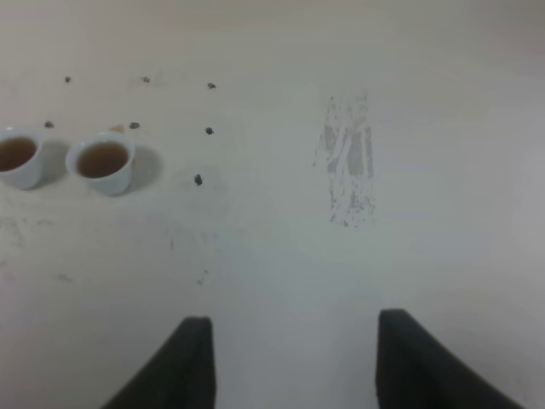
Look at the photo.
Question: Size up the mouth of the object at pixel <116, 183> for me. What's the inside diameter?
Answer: 0.050 m

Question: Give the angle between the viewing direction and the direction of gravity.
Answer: 39 deg

